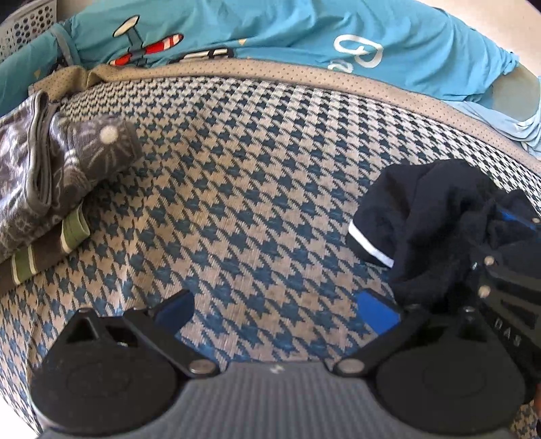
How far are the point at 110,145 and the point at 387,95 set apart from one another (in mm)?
343

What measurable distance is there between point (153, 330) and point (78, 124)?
0.657 ft

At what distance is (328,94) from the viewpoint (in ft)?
0.978

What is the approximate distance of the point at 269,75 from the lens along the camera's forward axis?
305 mm

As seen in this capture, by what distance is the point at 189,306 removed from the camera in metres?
0.126

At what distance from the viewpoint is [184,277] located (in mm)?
176

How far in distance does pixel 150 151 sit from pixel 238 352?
8.49 inches

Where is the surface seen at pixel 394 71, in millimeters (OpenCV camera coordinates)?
(174, -238, 286)

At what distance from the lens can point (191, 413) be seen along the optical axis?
4.2 cm

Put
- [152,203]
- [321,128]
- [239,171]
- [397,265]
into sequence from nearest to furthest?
[397,265]
[152,203]
[239,171]
[321,128]

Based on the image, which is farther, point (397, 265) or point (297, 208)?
point (297, 208)

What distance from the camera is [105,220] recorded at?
196mm

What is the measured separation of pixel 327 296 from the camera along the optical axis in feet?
0.574

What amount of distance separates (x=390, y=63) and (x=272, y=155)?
9.70 inches

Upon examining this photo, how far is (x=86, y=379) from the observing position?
4.3cm

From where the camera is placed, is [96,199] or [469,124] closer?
[96,199]

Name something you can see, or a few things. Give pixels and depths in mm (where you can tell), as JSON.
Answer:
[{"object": "grey patterned garment", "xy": [64, 162]}, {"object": "bed", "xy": [257, 189], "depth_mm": 217}]

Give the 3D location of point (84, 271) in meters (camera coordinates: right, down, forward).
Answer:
(-0.162, 0.033, 0.165)
